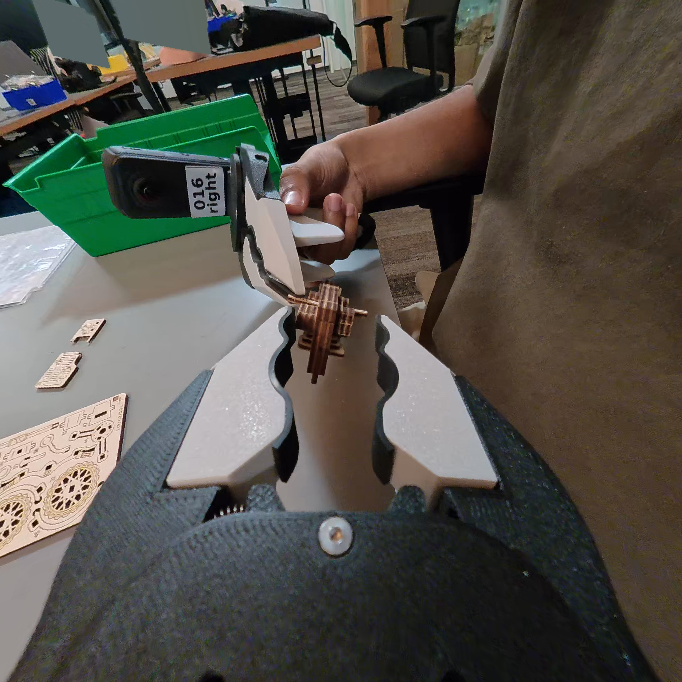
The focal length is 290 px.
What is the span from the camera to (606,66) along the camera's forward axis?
0.135m

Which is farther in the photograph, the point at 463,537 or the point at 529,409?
the point at 529,409

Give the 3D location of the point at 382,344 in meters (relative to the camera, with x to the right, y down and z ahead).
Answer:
(0.018, 0.001, 0.122)

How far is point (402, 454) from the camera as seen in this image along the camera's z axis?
69mm

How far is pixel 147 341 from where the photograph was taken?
27.1cm

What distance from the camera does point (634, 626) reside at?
0.100 meters

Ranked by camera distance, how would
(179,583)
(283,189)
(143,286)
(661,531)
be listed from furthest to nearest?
(143,286) → (283,189) → (661,531) → (179,583)

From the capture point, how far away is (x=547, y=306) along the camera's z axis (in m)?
0.156

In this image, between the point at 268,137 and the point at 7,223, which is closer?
the point at 268,137

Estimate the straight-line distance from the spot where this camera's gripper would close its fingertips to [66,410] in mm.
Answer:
246

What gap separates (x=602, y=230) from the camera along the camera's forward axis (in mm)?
134

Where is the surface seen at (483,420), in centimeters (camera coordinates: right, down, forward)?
(3.8, 2.1, 7.7)

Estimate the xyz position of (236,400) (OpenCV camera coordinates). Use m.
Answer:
(-0.030, 0.017, 0.082)

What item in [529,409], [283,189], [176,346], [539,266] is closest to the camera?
[529,409]

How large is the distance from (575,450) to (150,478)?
0.158m

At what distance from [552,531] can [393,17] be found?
3072 millimetres

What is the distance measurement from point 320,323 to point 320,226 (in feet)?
0.293

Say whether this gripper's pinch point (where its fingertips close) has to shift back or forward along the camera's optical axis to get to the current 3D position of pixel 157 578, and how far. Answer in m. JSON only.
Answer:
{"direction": "back", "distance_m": 0.108}

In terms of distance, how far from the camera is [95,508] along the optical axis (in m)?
0.059

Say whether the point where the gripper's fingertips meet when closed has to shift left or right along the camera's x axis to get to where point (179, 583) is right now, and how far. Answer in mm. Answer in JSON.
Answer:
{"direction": "left", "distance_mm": 25}

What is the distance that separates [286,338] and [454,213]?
353 millimetres

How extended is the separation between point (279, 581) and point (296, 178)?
8.82 inches

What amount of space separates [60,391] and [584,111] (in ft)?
1.348

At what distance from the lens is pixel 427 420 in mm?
77

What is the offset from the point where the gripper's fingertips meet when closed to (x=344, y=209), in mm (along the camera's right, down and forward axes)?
(2, -89, 72)

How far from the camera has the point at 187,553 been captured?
48mm

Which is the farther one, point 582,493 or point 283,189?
point 283,189
